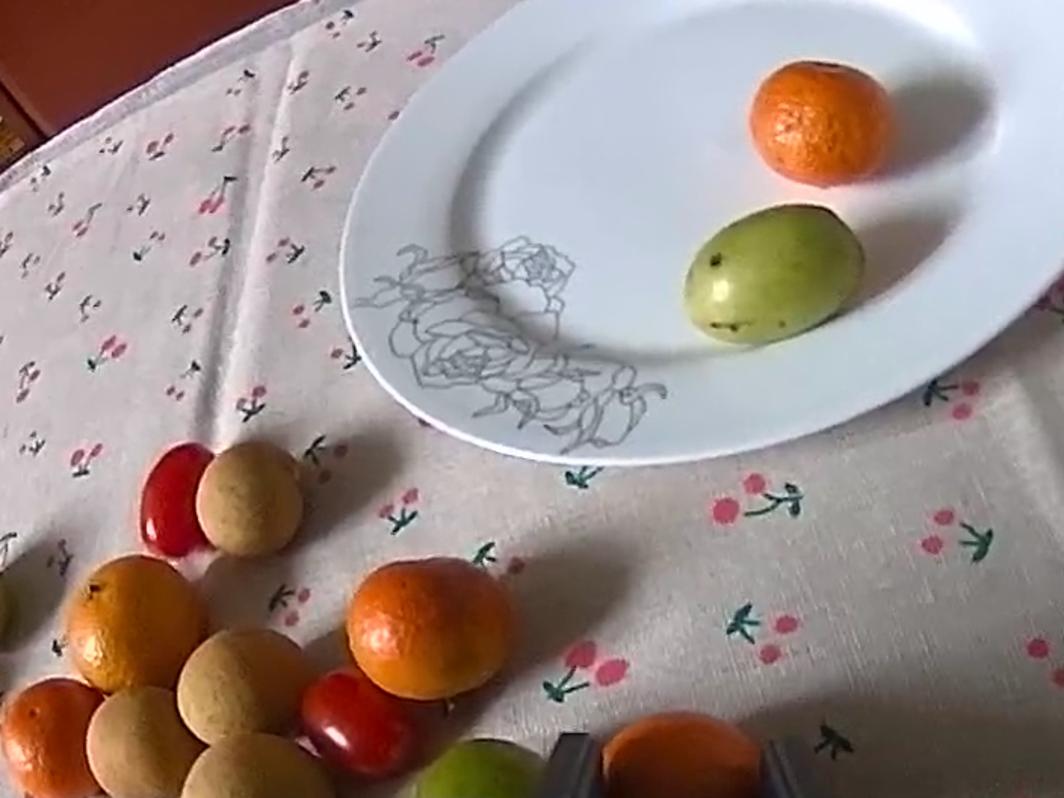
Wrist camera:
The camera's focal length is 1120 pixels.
Prompt: What's the distance between the green fruit at pixel <782, 269> and the white plate at pixel <531, 215>?
Options: 175 mm | 94 mm | 50 mm | 27 mm
Response: 94 mm

Prompt: Measured side to side, is the orange fruit at pixel <429, 630> larger than 20 mm?
Options: Yes | No
Response: Yes

Prompt: How wide do my fingers need to spread to hold the green fruit at pixel <782, 269>?
Options: 70 mm | 43 mm | 26 mm
Response: 26 mm

